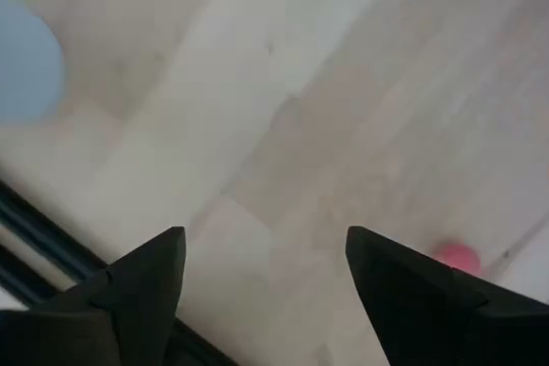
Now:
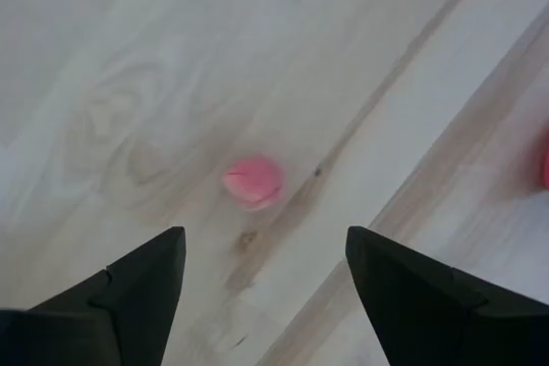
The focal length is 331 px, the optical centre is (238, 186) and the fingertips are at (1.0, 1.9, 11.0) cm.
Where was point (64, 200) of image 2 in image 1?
[309, 265]
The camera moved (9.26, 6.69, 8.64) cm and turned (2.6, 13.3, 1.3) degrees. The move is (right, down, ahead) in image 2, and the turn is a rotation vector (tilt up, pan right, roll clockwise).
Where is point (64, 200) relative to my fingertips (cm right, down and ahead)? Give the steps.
Match in image 1: (309, 265)
Lens distortion: small
With the camera's turn undone = (309, 265) rotated by (-2.6, -13.3, -1.3) degrees = (233, 278)
Disparity in x = 233 - 64 = 169 px
Pixels from centre = 233 - 238 = -5 px
Depth = (focal length * move right - pixels from centre * move ahead) / disparity = (331 * 9.26 - (-5) * 8.64) / 169 = (3065.06 - (-43.2)) / 169 = 3108.26 / 169 = 18.4 cm
Right of the camera = (x - centre x) * depth / focal length = (64 - 238) * 18.4 / 331 = -9.7 cm
Down from the camera = (y - centre y) * depth / focal length = (200 - 186) * 18.4 / 331 = 0.8 cm
Offset = (right, down, depth) - fingertips = (-9.7, 0.8, 18.4) - (1.0, 1.9, 11.0) = (-10.7, -1.1, 7.4) cm
Is that point where the fingertips would close? no
